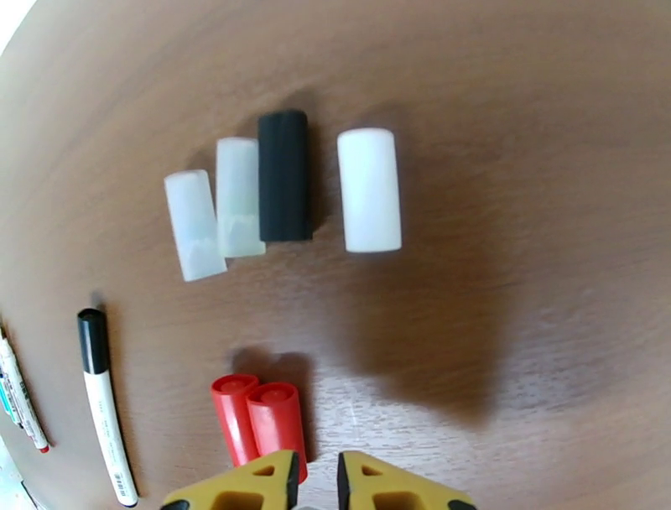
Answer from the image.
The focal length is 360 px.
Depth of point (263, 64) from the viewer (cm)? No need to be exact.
approximately 10 centimetres
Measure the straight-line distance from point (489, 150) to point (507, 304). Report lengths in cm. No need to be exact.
approximately 4 centimetres
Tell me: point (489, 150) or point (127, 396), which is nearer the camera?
point (489, 150)
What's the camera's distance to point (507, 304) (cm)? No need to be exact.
approximately 9 centimetres
